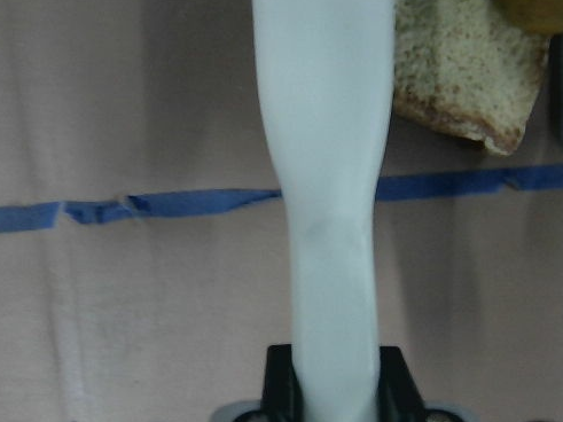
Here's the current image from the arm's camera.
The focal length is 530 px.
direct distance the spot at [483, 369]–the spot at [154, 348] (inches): 5
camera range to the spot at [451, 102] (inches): 7
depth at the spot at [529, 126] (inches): 8
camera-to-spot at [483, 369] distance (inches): 9
